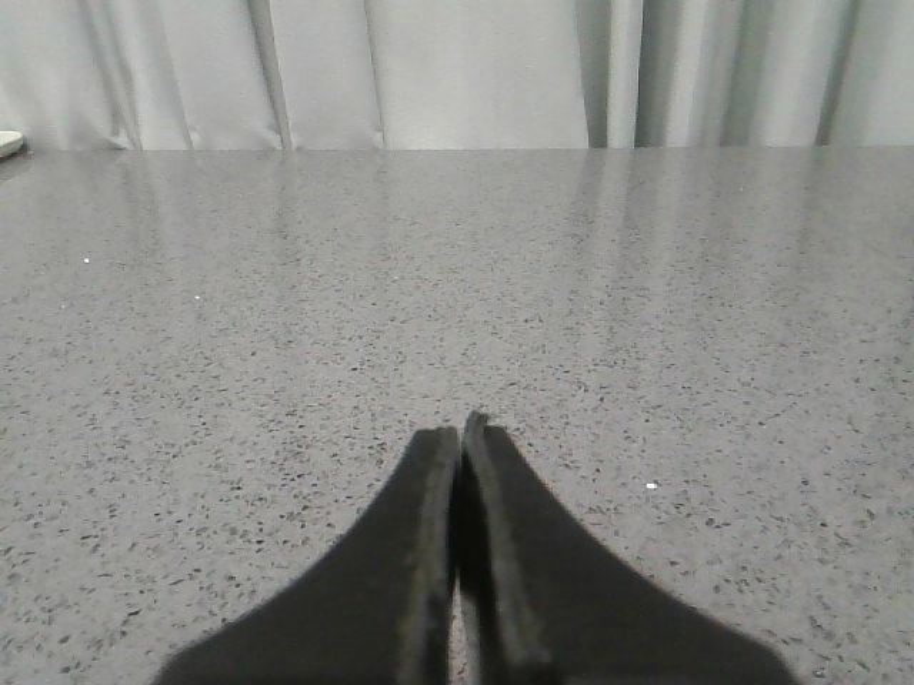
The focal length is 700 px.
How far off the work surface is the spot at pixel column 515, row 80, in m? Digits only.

0.061

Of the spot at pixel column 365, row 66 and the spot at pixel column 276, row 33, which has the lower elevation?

spot at pixel column 365, row 66

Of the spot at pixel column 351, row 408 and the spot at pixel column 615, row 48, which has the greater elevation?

spot at pixel column 615, row 48

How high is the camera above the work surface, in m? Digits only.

0.153

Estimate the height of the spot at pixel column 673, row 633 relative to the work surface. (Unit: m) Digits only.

0.099

